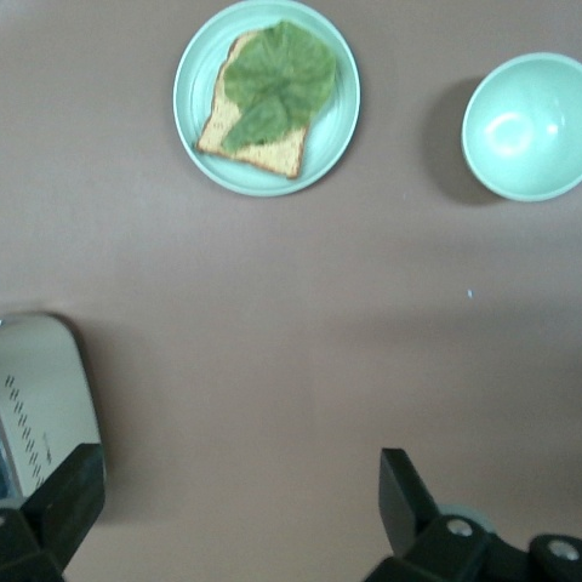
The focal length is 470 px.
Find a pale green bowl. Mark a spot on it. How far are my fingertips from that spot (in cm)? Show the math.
Where the fingertips would meet: pixel (242, 473), depth ≈ 16.4 cm
Pale green bowl: pixel (536, 124), depth ≈ 48.6 cm
Ahead = object depth − fingertip depth = 48.6 − 16.4 = 32.2 cm
Right of the fingertips ≈ 28.6 cm
Down from the fingertips ≈ -24.2 cm
Straight-line distance = √(ahead² + right² + down²) = √(32.2² + 28.6² + (-24.2)²) = 49.4 cm
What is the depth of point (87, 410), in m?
0.564
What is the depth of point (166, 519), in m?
0.614
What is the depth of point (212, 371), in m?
0.575
